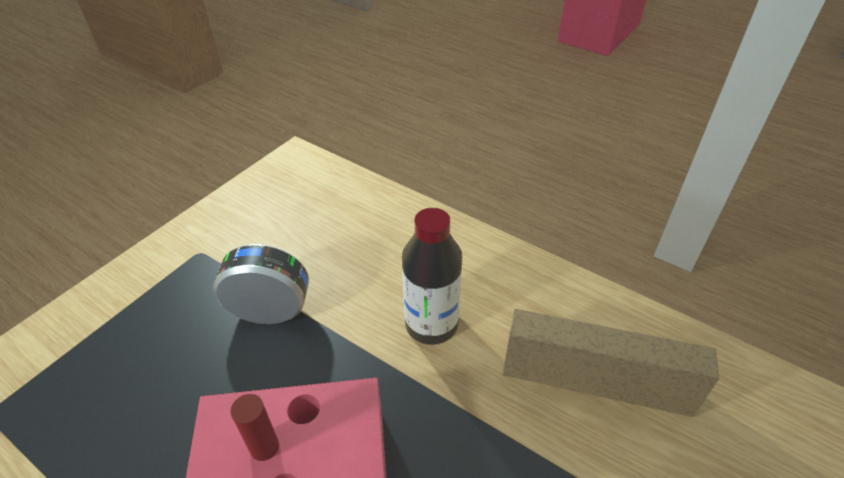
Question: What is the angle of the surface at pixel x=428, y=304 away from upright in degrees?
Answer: 0

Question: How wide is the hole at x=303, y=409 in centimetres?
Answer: 2.5

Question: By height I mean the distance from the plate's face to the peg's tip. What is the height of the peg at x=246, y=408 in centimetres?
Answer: 5.7

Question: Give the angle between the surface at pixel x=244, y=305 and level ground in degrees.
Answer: 90

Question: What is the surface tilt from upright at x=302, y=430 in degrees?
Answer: 90

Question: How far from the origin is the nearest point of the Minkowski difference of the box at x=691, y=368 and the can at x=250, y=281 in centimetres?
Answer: 19.5

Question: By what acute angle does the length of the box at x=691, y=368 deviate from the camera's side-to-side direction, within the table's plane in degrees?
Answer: 15

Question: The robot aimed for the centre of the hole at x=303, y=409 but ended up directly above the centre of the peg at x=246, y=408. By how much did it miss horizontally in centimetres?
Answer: 3.8

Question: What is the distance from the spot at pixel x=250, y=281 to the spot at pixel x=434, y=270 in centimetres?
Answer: 17.2

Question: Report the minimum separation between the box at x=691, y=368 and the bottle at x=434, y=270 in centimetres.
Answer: 5.2

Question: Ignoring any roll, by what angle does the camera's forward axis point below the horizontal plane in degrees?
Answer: 45

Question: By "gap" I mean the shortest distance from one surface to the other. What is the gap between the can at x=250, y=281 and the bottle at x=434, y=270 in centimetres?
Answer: 9.4

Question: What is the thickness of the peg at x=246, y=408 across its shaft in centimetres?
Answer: 2.1

